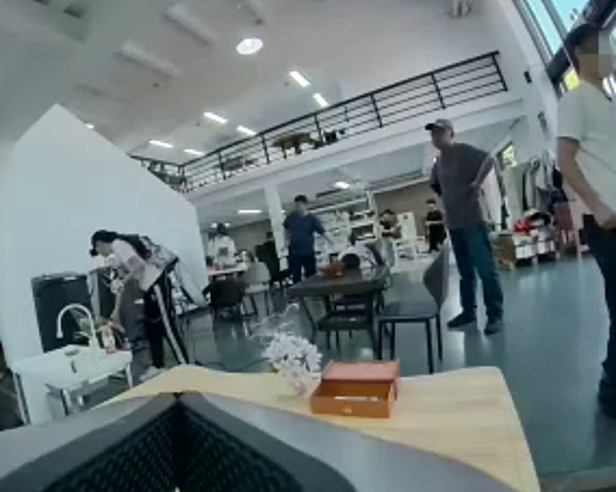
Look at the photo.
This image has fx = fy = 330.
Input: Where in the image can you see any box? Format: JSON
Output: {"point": [358, 386]}
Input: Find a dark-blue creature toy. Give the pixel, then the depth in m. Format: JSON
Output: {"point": null, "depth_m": null}
